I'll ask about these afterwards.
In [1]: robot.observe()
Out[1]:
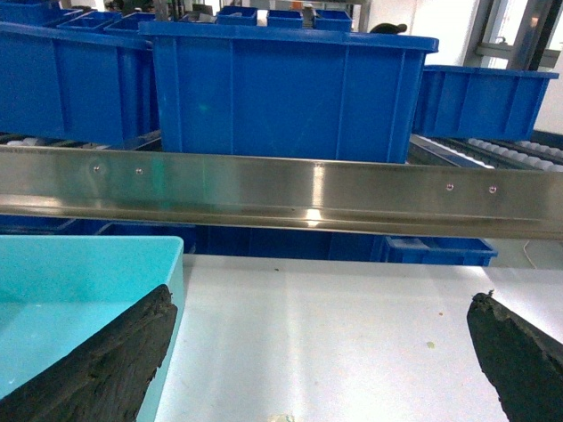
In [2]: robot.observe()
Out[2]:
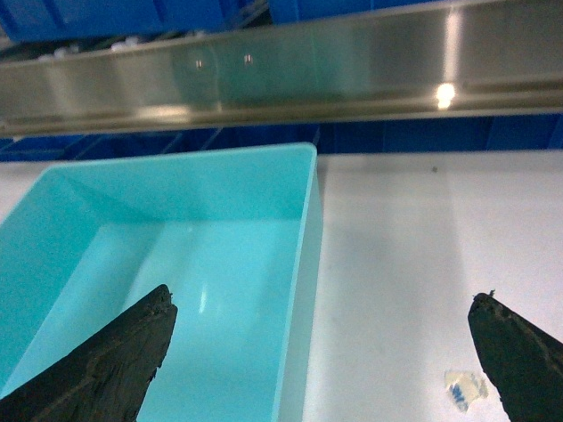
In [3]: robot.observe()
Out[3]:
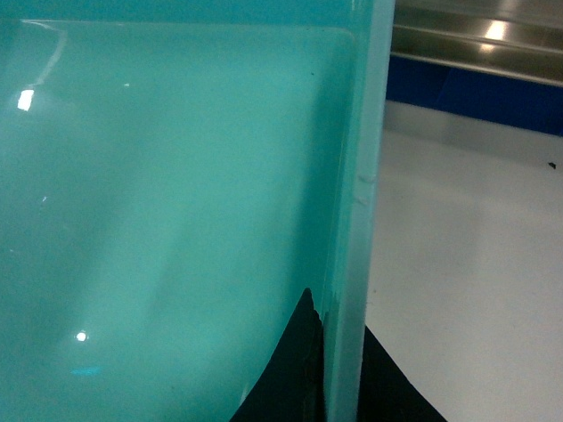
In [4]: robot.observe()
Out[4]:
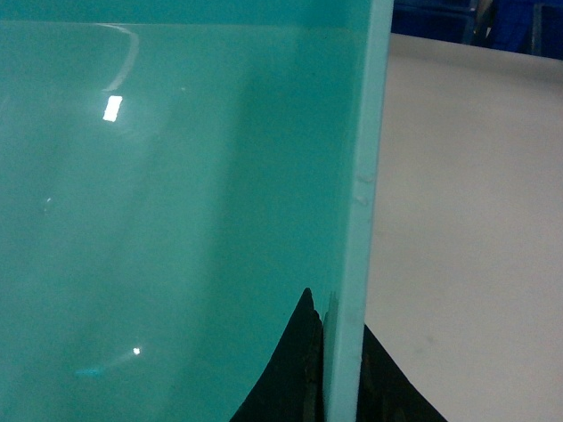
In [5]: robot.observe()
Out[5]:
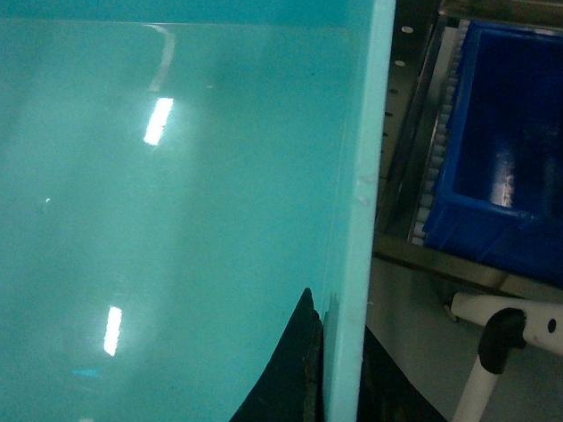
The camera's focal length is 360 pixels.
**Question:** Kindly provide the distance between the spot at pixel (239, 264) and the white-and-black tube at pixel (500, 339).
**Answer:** 55.0 cm

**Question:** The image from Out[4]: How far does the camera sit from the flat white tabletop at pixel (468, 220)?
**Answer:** 28.5 cm

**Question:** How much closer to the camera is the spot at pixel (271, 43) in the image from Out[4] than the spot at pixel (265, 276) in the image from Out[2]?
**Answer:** 18.7 cm

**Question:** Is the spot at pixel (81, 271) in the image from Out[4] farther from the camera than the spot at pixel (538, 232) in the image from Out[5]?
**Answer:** No

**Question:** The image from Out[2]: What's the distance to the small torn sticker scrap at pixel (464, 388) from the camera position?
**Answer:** 26.4 cm

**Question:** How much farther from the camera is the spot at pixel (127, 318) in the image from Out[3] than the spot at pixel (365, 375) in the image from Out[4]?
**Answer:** 9.4 cm

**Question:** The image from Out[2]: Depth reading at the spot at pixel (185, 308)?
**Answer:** 36.4 cm

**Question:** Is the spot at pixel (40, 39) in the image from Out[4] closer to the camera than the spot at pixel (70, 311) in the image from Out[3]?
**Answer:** No

